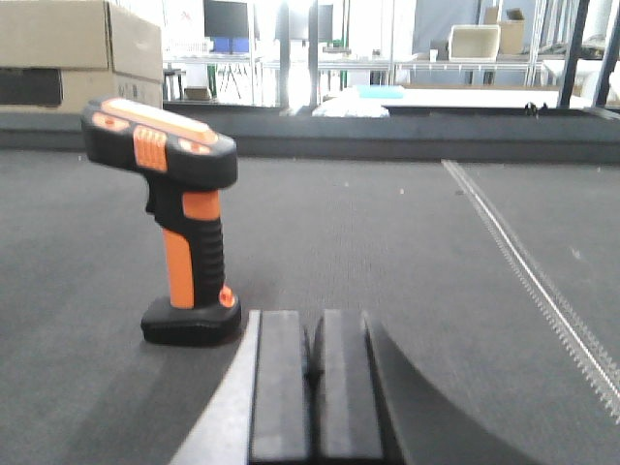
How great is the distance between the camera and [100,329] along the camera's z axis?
0.402 m

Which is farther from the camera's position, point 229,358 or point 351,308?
point 351,308

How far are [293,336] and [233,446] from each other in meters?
0.030

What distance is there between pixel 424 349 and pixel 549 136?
0.668 metres

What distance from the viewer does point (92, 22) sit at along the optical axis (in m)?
0.925

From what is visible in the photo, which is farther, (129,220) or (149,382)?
(129,220)

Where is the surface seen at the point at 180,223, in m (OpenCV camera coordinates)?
(-0.093, 0.005, 0.355)

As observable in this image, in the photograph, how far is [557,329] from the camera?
0.402m

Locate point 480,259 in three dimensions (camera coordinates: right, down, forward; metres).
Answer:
(0.188, 0.046, 0.525)

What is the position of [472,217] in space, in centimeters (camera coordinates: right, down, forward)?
(21.9, 0.1, 64.4)

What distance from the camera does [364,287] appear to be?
468 millimetres

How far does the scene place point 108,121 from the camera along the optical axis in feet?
1.048

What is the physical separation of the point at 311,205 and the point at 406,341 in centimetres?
32.9

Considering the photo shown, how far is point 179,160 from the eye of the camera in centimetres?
32.3

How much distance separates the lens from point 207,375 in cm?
34.8

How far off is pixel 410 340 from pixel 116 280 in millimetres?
289

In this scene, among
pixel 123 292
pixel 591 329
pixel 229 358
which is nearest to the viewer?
pixel 229 358

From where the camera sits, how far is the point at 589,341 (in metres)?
0.386

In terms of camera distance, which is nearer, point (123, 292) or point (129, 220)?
point (123, 292)

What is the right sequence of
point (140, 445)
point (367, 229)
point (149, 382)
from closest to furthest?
1. point (140, 445)
2. point (149, 382)
3. point (367, 229)

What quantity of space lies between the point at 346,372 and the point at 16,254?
0.555 m

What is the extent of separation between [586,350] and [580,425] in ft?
0.301

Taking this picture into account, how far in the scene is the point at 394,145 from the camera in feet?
3.025
